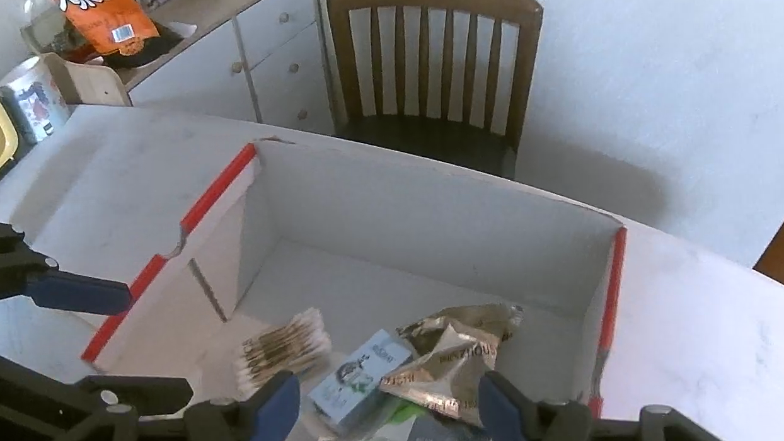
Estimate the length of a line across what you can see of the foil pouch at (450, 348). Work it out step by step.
True size ~ 6.8 cm
Edges: (398, 328), (495, 366)
Size in the image = sqrt((495 - 398)**2 + (366 - 328)**2) = 104 px
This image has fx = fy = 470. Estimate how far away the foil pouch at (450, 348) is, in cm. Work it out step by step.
Distance from the camera = focal length * true size / size in the image = 470 * 6.8 / 104 = 30.7 cm
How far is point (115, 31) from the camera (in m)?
0.592
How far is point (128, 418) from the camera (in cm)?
8.0
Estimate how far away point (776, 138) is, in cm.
77.3
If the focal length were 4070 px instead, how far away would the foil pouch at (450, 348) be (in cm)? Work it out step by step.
Distance from the camera = focal length * true size / size in the image = 4070 * 6.8 / 104 = 266.1 cm
